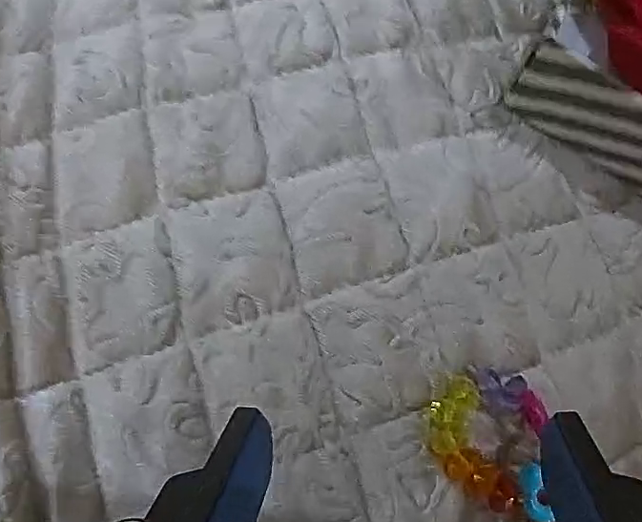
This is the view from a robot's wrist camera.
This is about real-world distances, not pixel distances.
Prompt: Work out how far the spot at (332, 344) is from the spot at (98, 197).
Response: 75 millimeters.

Prompt: Is the separation between the cream quilted bedspread near (77, 136) and the camera under 110 millimeters? (Y/N)
Response: N.

Prompt: What is the distance between the camera and the spot at (98, 197)?
Response: 153 millimeters.

